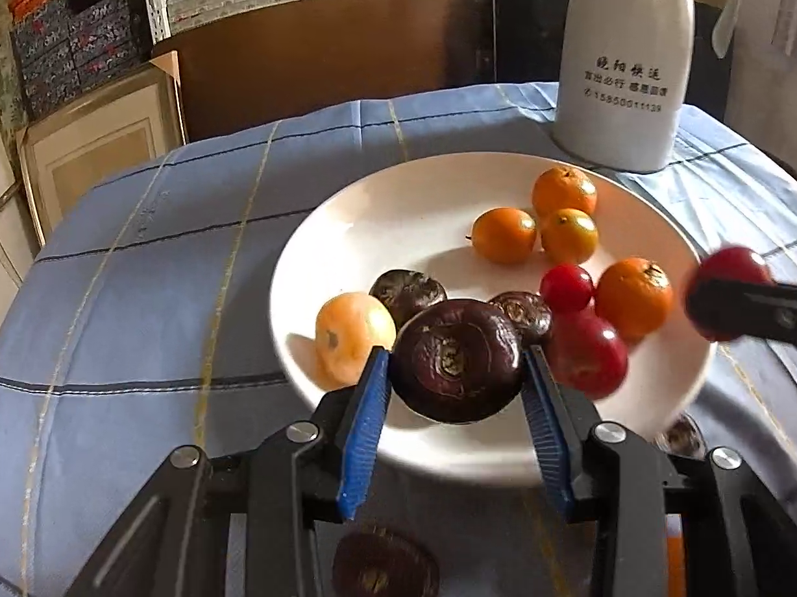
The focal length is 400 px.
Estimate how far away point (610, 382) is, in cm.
16.0
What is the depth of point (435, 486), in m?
0.157
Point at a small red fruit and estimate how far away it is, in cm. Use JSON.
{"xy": [566, 288], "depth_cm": 20.8}
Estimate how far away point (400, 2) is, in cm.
89.3
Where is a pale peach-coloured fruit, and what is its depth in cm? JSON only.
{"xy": [355, 339], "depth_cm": 16.9}
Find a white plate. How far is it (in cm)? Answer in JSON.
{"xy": [344, 248], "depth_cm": 25.7}
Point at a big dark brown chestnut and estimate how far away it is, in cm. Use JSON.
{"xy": [457, 365], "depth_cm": 11.1}
